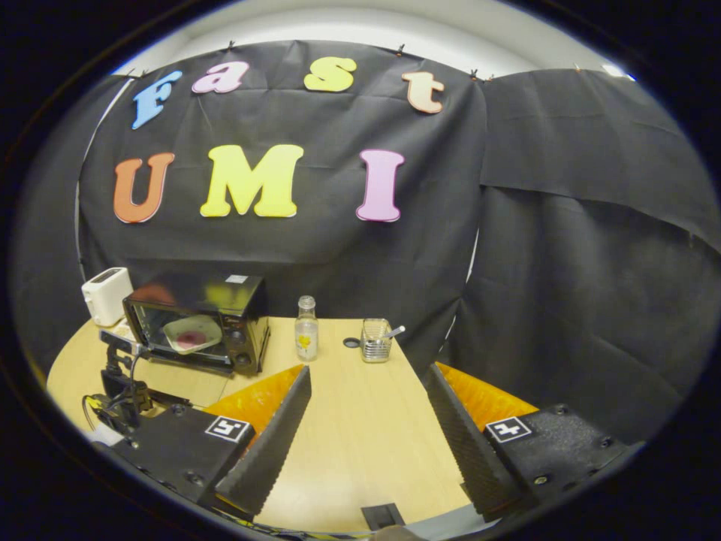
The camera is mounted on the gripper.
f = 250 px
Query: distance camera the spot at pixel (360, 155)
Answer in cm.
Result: 75.1 centimetres
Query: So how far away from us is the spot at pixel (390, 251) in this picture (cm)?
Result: 85.3 centimetres
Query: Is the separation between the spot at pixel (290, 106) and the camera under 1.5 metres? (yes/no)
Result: yes
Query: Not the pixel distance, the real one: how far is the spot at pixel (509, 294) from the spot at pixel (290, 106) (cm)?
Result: 110.6 centimetres
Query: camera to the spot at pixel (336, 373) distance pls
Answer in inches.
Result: 21.7 inches
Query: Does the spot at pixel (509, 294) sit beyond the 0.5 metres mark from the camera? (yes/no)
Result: yes
